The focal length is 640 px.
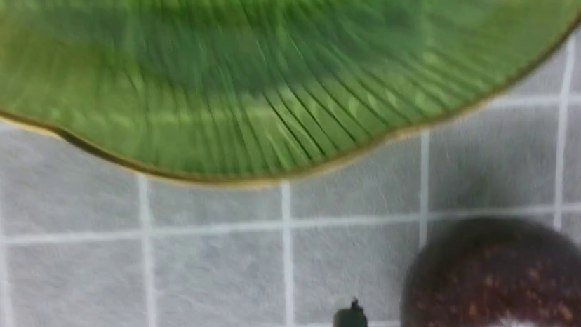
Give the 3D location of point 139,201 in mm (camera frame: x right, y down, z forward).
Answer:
(-52, 13, 220)

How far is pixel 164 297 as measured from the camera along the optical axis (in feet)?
0.73

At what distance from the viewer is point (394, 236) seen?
0.23 metres

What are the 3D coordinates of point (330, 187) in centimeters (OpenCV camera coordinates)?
(1.4, 0.9, 22.3)

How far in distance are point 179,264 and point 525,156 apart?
128 millimetres

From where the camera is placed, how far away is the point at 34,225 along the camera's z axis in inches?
8.60

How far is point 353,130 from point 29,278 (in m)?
0.12

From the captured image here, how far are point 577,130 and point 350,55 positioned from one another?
87 mm

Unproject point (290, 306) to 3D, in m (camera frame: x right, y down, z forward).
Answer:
(0.000, 0.052, 0.227)

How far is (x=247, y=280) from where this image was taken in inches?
8.88

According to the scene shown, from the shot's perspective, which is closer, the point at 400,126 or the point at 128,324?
the point at 400,126

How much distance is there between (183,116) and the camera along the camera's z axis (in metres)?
0.20

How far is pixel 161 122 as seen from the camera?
195mm

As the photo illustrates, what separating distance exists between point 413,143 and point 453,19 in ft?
0.14

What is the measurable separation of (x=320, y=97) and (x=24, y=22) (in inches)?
3.67

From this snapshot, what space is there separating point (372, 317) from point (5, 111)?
0.14 m

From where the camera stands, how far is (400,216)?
22.6 cm

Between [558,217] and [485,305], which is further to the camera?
[558,217]

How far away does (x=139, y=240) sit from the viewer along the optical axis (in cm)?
22.2

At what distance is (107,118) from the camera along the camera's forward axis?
191 mm

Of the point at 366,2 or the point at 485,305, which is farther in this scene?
the point at 366,2
